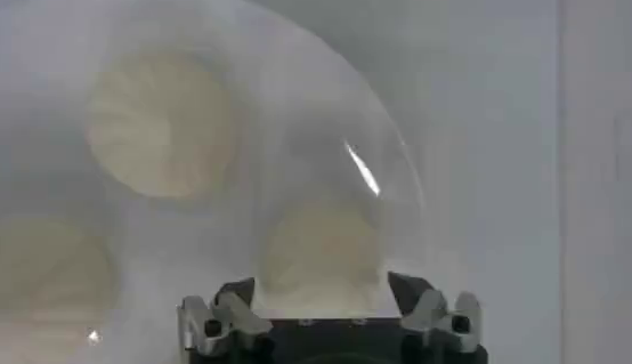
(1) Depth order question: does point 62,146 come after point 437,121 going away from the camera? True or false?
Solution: false
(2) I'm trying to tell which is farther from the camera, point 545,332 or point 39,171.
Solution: point 545,332
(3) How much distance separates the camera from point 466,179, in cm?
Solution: 29.0 centimeters
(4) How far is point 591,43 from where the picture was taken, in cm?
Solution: 32.3 centimeters
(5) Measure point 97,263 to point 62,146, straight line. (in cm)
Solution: 6.7 centimeters
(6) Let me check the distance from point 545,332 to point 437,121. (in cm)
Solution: 20.7 centimeters
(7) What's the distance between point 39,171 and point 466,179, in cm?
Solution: 28.1 centimeters
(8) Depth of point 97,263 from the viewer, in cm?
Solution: 20.3 centimeters
